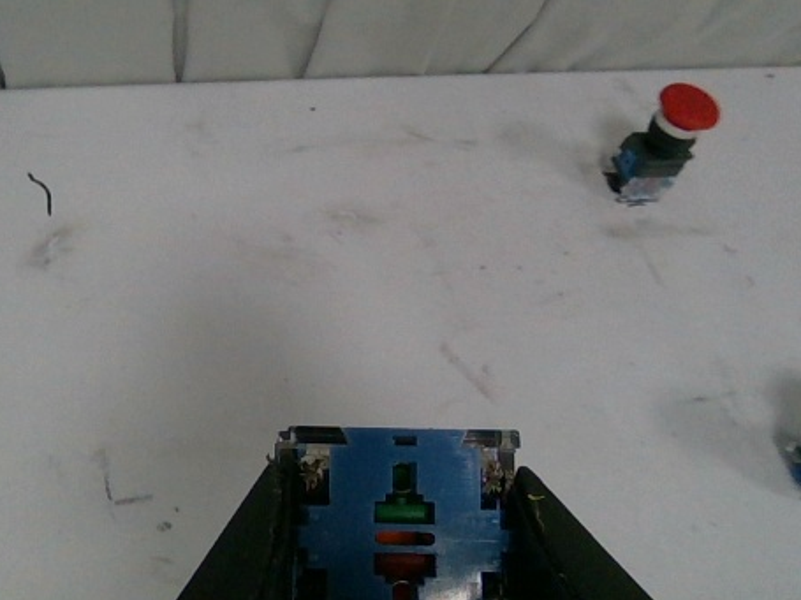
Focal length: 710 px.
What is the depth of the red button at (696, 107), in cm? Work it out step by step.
True size ≈ 3.4 cm
Edge pixels: (662, 107), (719, 107)
Size in the image = 719 - 662 = 57 px
Depth = focal length · true size / size in the image = 710 · 3.4 / 57 = 42.4 cm
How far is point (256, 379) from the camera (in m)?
0.365
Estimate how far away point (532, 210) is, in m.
0.457
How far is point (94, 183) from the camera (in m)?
0.415
